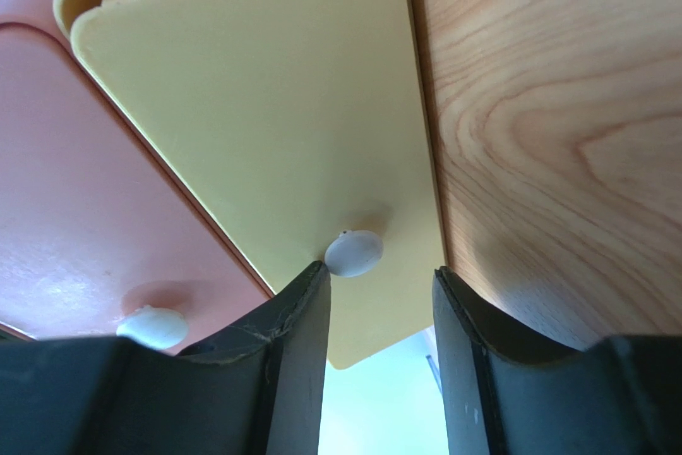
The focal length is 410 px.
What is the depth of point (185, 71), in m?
0.089
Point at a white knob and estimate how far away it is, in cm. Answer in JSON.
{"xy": [352, 258], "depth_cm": 13.9}
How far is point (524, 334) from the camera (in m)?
0.083
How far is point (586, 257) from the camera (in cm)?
7.4
